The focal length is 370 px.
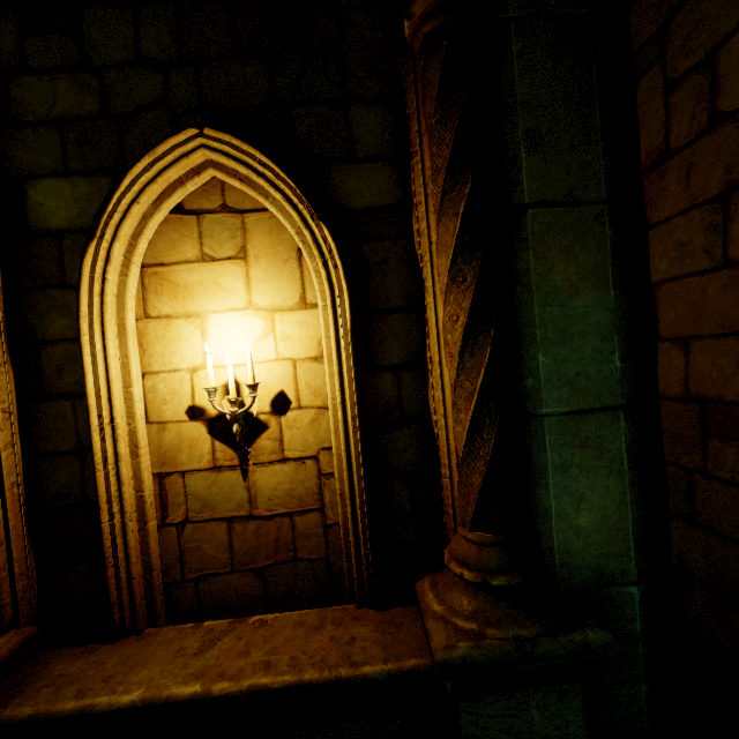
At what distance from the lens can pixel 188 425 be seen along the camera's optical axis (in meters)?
3.18

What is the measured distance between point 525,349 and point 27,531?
4.03 m

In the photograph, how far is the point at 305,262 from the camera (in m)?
3.21

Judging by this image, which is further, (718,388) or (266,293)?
(266,293)

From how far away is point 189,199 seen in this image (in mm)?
3152

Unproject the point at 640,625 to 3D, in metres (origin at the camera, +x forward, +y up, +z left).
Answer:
(2.55, -1.76, -1.87)

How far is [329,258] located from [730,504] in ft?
9.63

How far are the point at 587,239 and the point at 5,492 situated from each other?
183 inches

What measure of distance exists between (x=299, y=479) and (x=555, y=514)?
201 cm

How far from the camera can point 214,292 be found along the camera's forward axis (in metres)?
3.17

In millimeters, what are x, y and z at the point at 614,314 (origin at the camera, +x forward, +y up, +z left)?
(2504, 372, -1663)

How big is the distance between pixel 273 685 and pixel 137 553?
1.55 m

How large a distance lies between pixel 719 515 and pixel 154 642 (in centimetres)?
393

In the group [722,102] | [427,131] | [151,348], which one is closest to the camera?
[722,102]

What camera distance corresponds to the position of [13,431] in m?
2.88

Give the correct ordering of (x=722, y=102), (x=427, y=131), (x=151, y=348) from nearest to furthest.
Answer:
(x=722, y=102) < (x=427, y=131) < (x=151, y=348)

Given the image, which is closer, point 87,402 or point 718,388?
point 718,388

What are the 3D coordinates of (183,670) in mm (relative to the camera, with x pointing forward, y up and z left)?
(2582, -2102, 1303)

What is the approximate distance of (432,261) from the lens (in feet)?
9.68

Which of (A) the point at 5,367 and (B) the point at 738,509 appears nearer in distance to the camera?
(B) the point at 738,509

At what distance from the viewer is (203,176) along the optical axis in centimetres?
309

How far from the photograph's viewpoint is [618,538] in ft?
8.30

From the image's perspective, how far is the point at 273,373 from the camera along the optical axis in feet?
10.5
